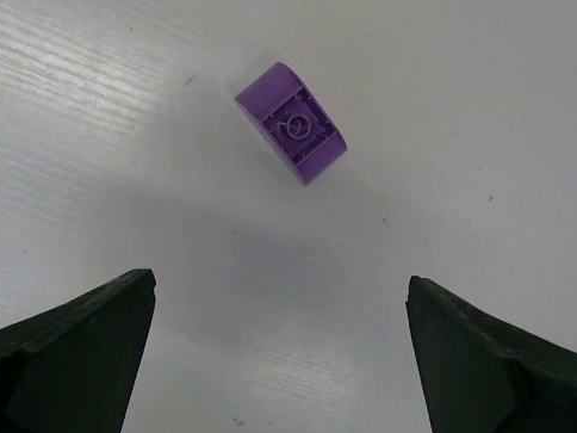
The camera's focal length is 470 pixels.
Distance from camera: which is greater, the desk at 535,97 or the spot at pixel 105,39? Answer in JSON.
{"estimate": "desk at 535,97"}

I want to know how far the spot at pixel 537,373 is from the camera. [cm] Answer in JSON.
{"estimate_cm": 7.0}

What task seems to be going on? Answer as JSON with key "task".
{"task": "picking up a toy block"}

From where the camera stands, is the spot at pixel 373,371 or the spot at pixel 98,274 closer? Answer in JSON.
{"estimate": "spot at pixel 98,274"}

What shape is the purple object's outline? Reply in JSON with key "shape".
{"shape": "roughly rectangular"}

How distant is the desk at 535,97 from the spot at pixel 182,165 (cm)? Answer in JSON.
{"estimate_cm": 23.0}

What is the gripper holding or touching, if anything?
The gripper is open and isn't holding anything.

